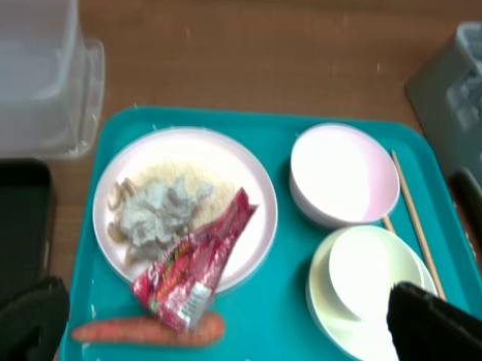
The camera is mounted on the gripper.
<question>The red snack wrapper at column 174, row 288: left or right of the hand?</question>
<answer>left</answer>
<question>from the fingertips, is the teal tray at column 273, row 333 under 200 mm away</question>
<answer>No</answer>
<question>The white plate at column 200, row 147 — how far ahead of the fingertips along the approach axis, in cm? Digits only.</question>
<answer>29.0</answer>
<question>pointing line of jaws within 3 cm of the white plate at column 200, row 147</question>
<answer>No</answer>
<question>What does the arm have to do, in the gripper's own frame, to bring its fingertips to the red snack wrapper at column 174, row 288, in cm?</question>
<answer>4.7 to the left, 14.0 down and 14.5 forward</answer>
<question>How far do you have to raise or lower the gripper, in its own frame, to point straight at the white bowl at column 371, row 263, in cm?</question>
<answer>10.7 down</answer>
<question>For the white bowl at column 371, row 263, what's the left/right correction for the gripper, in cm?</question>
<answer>11.3 to the right</answer>
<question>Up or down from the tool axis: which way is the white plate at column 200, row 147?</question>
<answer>down</answer>
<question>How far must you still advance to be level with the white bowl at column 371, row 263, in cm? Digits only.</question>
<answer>13.8</answer>
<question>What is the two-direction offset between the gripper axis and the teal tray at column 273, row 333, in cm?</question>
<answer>4.1 to the right and 19.9 down</answer>
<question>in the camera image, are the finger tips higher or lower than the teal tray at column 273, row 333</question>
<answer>Higher</answer>
